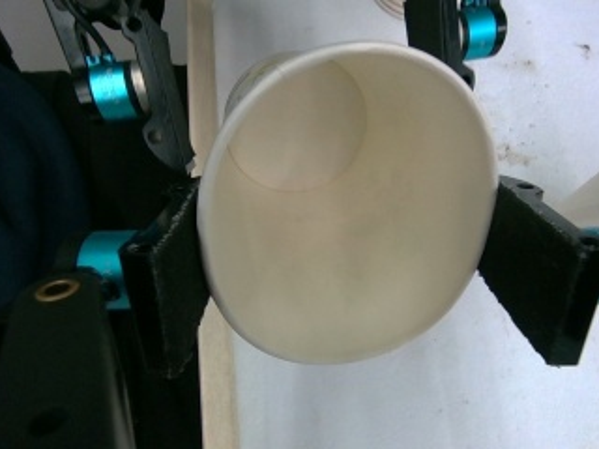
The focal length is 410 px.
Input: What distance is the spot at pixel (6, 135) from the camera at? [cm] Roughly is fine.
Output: 29 centimeters
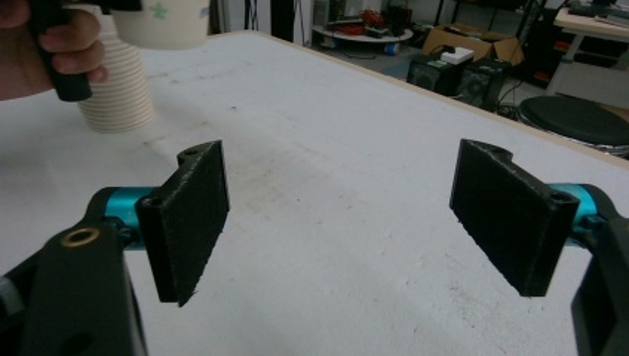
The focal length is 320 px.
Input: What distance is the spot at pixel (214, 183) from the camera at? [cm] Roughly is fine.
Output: 10 centimeters
